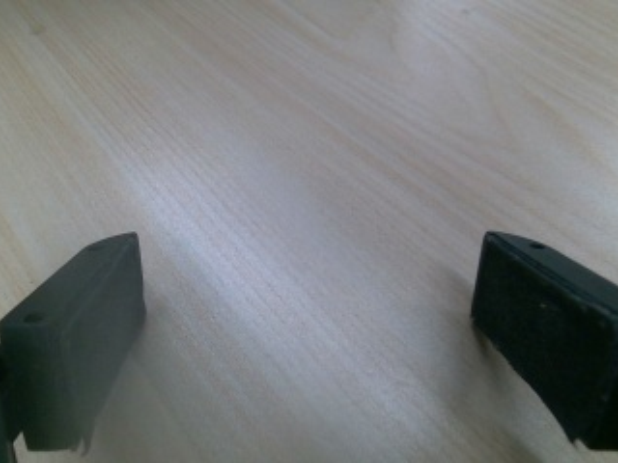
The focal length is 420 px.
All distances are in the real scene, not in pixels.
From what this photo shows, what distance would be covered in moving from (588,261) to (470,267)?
32 mm

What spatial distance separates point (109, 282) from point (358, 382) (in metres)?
0.06

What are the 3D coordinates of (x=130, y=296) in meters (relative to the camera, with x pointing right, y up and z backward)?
(-0.037, -0.013, -0.083)

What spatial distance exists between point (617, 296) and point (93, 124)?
0.14m

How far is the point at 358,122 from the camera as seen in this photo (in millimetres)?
136

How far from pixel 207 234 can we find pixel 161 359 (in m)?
0.04

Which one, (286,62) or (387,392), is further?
(286,62)

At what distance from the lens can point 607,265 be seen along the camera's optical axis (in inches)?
4.63

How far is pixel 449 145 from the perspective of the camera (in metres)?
0.13

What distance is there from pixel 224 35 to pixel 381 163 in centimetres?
7.8

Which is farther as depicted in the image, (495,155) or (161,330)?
(495,155)

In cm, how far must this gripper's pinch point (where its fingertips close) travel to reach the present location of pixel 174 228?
3.7

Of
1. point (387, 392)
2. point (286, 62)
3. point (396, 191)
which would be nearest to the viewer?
point (387, 392)

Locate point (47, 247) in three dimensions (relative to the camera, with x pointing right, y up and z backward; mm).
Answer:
(-72, -5, -109)

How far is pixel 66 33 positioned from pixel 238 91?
0.07 metres

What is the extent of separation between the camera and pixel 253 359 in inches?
3.90

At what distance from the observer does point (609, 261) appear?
118 mm

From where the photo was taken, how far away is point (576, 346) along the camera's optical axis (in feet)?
0.22

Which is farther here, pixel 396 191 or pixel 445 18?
pixel 445 18

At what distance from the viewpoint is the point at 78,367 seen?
0.06 m

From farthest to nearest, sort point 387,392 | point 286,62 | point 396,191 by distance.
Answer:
1. point 286,62
2. point 396,191
3. point 387,392

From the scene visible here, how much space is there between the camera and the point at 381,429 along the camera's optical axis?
9.4 centimetres

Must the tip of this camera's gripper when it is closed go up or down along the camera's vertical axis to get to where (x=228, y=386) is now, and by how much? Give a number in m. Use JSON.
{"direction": "down", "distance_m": 0.028}

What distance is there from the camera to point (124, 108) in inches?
5.25

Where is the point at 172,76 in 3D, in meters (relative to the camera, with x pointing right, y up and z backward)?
(-0.047, 0.054, -0.141)

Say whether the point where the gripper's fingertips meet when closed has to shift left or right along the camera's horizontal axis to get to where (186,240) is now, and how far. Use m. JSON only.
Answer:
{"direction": "left", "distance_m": 0.032}

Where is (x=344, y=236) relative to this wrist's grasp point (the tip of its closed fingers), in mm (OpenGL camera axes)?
(11, 7, -4)
